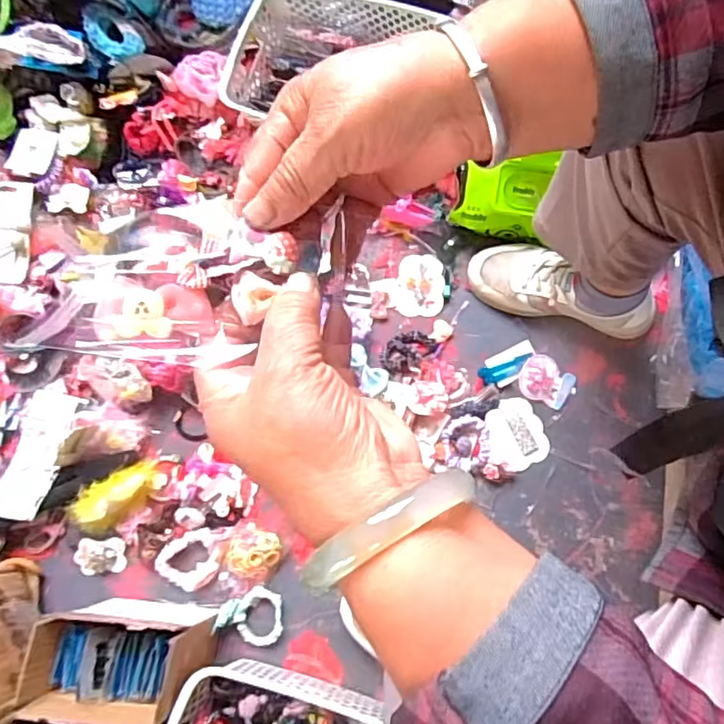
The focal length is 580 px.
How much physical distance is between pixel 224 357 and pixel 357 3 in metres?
0.730

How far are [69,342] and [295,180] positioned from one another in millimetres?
660

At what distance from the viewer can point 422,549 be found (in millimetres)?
208

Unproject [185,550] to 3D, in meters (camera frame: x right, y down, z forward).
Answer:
(-0.198, 0.223, 0.756)

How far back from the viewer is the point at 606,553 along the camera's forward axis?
678 millimetres

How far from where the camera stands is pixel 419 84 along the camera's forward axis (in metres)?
0.229

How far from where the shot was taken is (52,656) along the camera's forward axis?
26.28 inches

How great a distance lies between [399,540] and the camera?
209mm

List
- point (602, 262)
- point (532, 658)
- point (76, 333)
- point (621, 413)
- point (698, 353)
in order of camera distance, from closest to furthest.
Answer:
point (532, 658) < point (602, 262) < point (698, 353) < point (621, 413) < point (76, 333)

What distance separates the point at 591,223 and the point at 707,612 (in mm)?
335

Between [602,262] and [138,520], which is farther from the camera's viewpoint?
[138,520]

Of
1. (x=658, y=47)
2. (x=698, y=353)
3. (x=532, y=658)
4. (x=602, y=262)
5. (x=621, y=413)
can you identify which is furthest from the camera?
(x=621, y=413)

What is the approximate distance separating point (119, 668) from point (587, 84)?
2.331ft

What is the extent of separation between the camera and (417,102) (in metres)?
0.233

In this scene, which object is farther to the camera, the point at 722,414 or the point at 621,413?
the point at 621,413

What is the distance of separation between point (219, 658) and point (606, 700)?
2.023ft

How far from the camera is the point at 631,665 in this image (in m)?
0.197

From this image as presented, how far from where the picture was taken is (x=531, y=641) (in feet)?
0.640

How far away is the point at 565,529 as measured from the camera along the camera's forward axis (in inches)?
27.25

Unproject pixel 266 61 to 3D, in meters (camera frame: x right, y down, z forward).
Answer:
(-0.128, -0.442, 0.859)

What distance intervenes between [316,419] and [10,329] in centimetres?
72.3

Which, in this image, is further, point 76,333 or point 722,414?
point 76,333

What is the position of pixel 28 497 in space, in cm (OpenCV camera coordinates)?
(-37.5, 15.5, 76.5)
